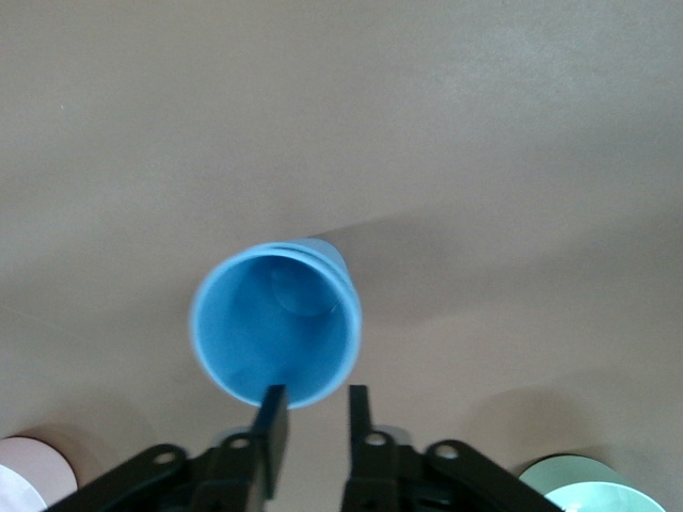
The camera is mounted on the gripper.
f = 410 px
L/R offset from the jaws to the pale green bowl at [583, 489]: 19.0 cm right
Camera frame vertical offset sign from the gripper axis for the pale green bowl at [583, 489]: down
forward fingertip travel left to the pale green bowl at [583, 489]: 12.5 cm
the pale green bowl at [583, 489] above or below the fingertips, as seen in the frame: below
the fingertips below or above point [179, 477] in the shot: above
